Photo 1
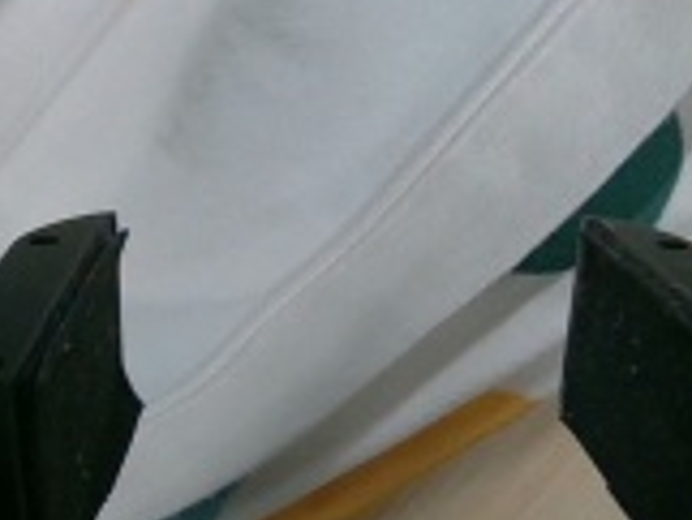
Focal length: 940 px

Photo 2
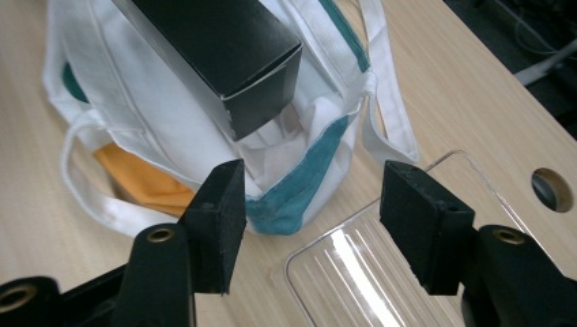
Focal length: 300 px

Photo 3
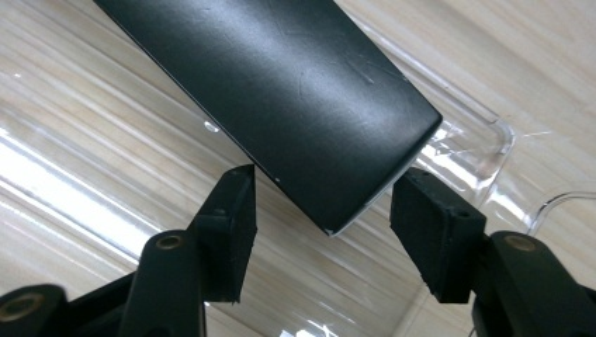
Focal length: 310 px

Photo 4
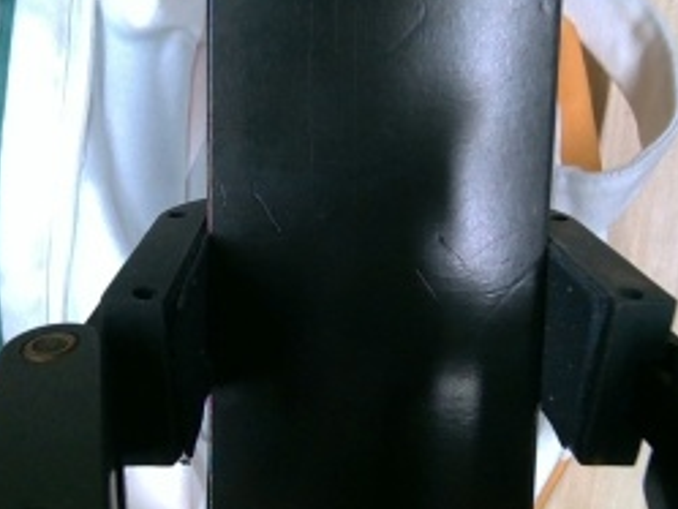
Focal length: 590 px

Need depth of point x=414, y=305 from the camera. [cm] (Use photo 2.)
23.7 cm.
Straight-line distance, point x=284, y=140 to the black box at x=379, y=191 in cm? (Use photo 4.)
Roughly 1.7 cm.
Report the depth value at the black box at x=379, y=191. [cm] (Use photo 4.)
9.1 cm, roughly.
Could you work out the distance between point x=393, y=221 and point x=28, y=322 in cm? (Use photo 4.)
Looks like 17.1 cm.
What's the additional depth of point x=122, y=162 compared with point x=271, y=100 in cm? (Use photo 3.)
Roughly 5.4 cm farther from the camera.
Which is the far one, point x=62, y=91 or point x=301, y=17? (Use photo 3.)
Farther: point x=62, y=91
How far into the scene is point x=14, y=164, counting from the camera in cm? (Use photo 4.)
19.0 cm.
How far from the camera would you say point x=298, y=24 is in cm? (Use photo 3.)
Point x=298, y=24 sits about 8.1 cm away.
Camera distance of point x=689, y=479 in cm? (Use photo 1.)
Somewhere near 8.6 cm.
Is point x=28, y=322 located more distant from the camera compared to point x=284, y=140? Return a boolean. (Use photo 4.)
True
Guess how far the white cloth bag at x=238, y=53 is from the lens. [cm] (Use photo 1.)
17.8 cm from the camera.
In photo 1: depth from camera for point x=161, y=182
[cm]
Roughly 18.4 cm.
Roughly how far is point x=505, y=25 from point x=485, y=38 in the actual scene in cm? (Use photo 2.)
Roughly 19.2 cm in a straight line.
